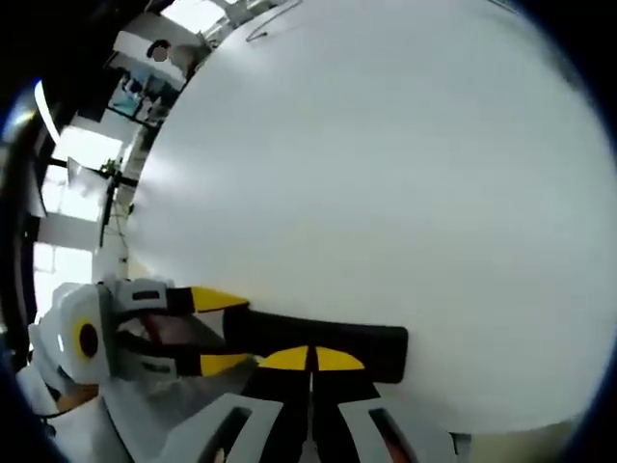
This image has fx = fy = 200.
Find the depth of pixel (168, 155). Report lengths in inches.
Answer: 14.4 in from the camera.
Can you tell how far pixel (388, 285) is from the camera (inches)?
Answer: Somewhere near 4.9 in.
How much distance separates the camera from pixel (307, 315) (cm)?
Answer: Roughly 14.8 cm from the viewpoint.
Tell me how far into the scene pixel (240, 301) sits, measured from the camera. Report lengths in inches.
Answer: It's roughly 6.2 in from the lens.
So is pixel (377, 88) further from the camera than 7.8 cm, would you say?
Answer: yes
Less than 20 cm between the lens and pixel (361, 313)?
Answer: yes
